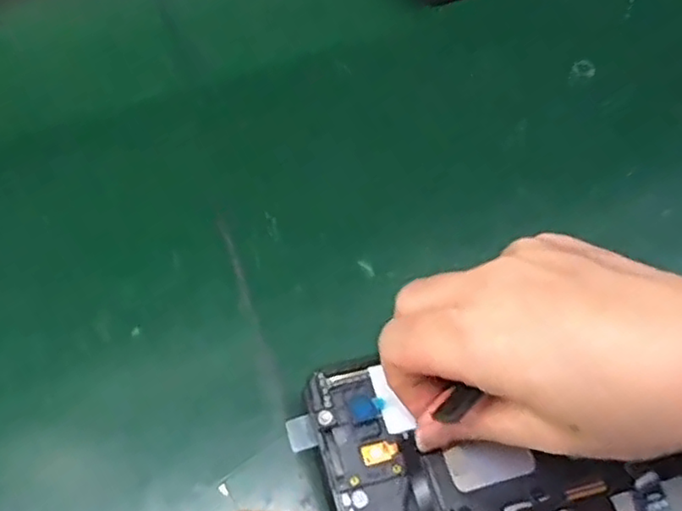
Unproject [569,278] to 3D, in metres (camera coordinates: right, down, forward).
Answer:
(0.062, 0.005, 0.187)

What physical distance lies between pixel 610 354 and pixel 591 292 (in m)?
0.018

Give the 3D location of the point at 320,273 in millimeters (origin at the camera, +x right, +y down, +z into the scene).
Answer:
(-10, 7, 281)

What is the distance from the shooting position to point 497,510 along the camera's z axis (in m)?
0.217

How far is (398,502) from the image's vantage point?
0.215 metres

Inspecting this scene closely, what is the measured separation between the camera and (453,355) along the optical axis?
18.4cm

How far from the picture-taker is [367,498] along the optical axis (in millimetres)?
215

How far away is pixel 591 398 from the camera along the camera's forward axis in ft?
0.571

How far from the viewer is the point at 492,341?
0.179m

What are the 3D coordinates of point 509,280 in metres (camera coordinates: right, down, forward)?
(0.046, 0.006, 0.187)

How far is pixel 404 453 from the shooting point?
0.221 metres

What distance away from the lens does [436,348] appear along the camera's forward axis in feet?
0.619

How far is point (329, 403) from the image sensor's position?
0.748 ft

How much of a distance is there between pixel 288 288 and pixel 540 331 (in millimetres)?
127
